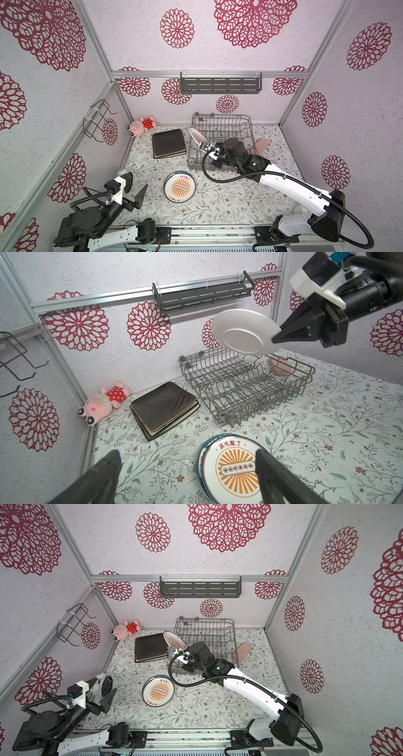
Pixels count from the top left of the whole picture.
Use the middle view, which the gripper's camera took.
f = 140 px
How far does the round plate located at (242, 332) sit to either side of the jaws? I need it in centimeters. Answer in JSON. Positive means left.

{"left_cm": -12.8}

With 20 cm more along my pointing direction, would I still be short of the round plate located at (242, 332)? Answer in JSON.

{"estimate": true}

